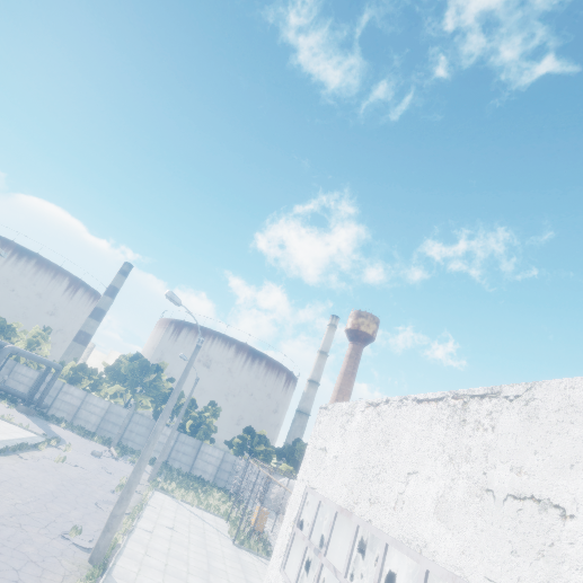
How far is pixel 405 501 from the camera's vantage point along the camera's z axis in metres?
7.03

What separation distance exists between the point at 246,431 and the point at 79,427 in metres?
19.6

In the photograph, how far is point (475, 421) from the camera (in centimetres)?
627

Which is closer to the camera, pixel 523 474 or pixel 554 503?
pixel 554 503

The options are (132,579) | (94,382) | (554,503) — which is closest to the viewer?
(554,503)

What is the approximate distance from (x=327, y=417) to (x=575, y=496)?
904 cm

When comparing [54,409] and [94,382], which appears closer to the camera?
[54,409]

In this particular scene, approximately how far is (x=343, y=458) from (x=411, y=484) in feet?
11.4

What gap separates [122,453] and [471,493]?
1454 inches

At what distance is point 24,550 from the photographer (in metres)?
11.2

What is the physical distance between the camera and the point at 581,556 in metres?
4.02

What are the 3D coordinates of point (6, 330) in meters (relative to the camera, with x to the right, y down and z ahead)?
(-35.95, 5.02, 42.91)

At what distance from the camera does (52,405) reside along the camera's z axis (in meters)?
39.1

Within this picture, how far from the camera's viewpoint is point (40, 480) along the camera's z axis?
1796 centimetres

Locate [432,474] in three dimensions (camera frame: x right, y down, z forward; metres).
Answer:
(2.49, 3.28, 6.66)

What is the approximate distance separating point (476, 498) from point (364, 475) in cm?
366

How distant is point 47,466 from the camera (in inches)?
823

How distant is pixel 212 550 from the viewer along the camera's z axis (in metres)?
19.3

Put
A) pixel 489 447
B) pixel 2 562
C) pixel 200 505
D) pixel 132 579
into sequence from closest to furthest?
pixel 489 447 → pixel 2 562 → pixel 132 579 → pixel 200 505

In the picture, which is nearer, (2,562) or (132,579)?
(2,562)

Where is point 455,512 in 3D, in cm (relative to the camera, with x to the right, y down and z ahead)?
(251, 344, 581)

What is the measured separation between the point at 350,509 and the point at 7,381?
148 feet

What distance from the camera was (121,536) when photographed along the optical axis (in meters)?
15.0
